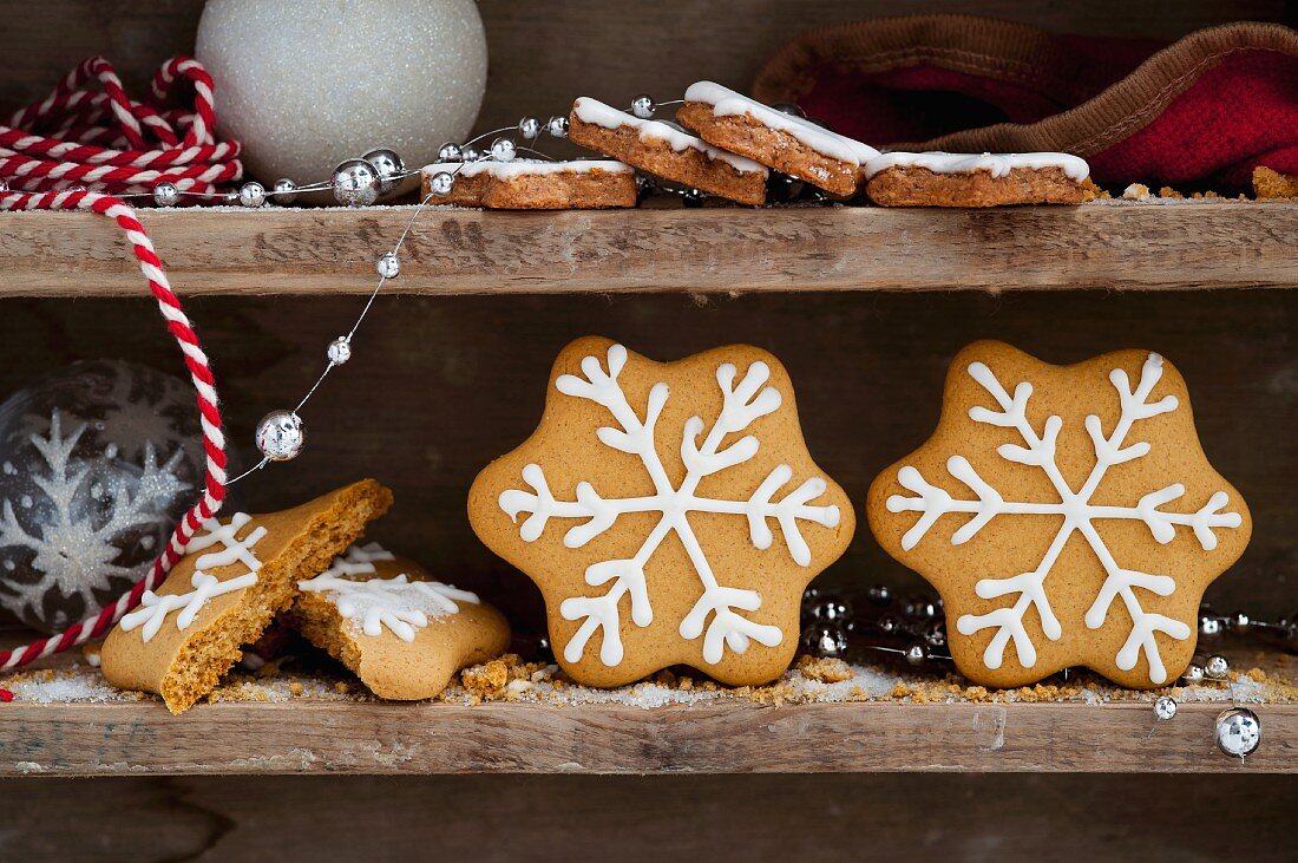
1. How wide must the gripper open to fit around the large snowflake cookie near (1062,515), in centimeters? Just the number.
8.1
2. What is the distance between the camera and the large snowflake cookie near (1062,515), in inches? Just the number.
15.7
